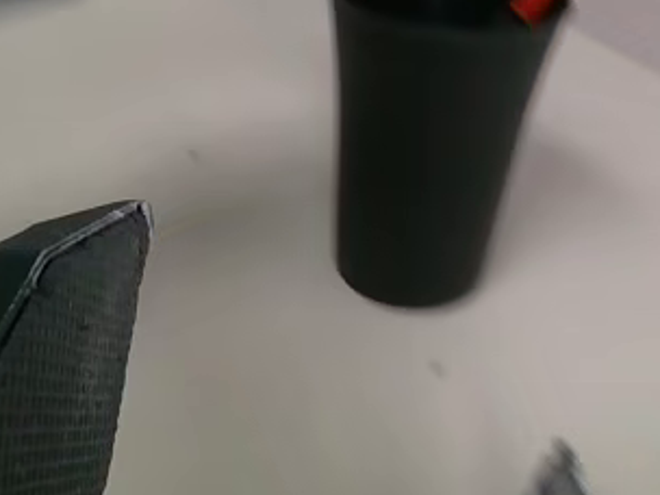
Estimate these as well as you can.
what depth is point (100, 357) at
about 8.9 cm
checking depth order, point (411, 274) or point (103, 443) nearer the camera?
point (103, 443)
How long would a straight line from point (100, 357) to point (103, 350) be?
about 0.1 cm
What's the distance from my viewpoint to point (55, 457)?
about 7.6 cm
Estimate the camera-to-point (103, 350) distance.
about 8.9 cm
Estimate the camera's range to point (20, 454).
about 7.0 cm
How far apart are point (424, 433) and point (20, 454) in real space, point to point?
about 20.6 cm
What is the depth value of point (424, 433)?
about 26.5 cm
